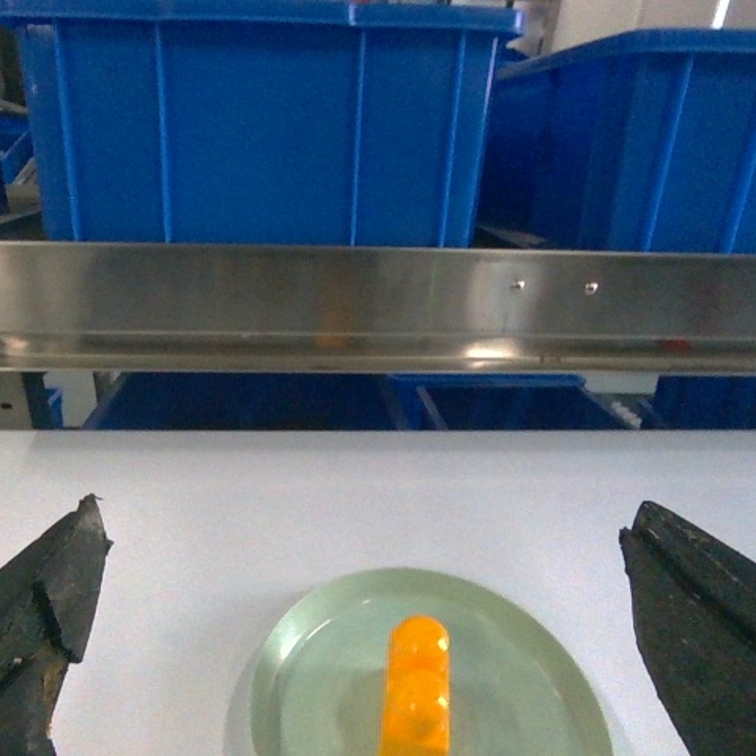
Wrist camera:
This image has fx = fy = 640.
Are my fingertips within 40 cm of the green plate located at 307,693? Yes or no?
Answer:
Yes
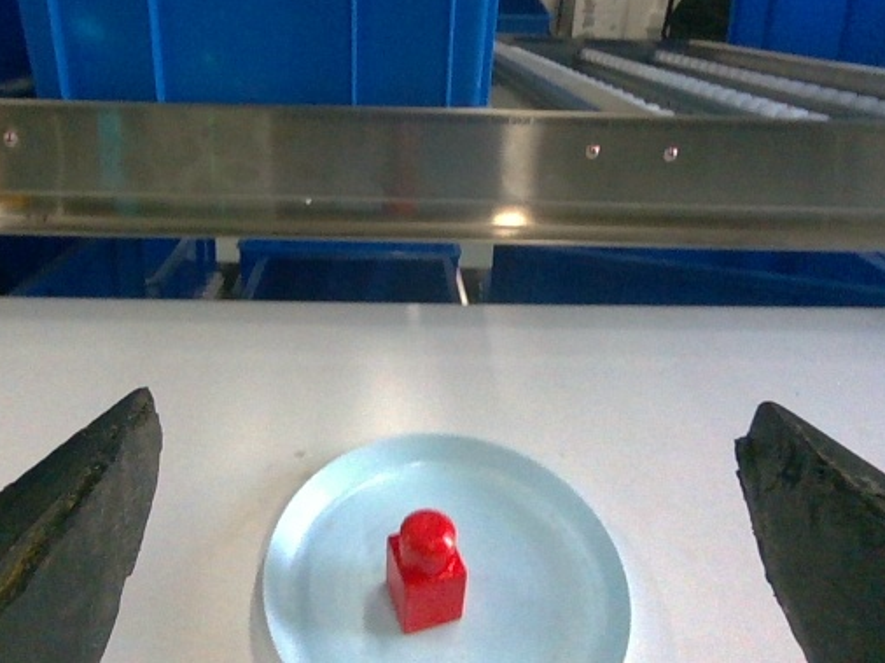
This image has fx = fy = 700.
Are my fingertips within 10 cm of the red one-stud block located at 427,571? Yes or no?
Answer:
No
